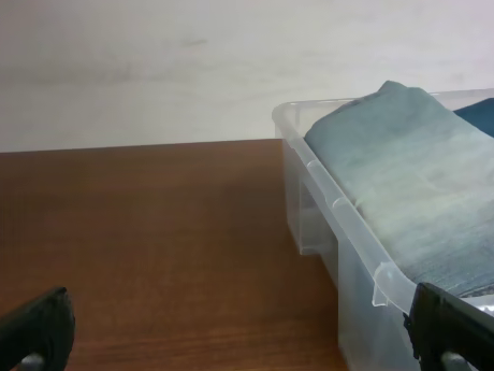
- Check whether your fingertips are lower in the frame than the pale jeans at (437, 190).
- Yes.
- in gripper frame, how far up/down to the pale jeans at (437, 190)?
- The gripper should go 4.2 cm down.
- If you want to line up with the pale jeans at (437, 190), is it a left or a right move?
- Right, as far as I can tell.
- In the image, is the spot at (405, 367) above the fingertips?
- No.
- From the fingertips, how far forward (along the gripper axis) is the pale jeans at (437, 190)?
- About 14.8 cm along the axis.
